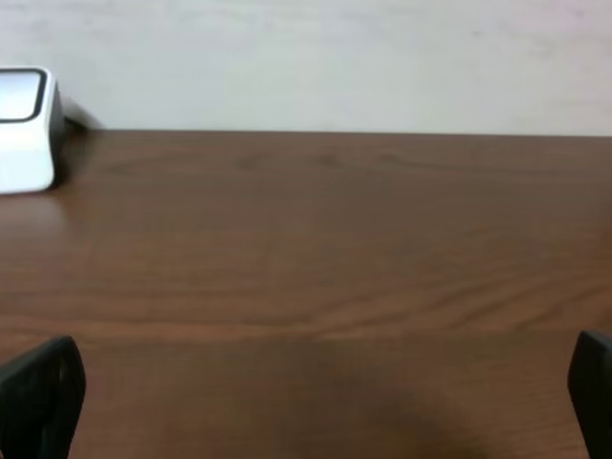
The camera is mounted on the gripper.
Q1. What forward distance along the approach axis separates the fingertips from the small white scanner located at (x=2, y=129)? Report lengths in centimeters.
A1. 33.8

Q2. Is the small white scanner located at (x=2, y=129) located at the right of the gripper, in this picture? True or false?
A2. false

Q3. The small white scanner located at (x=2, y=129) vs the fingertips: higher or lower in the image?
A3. higher

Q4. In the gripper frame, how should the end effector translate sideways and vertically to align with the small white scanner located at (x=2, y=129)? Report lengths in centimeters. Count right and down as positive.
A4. [-28.1, 4.6]

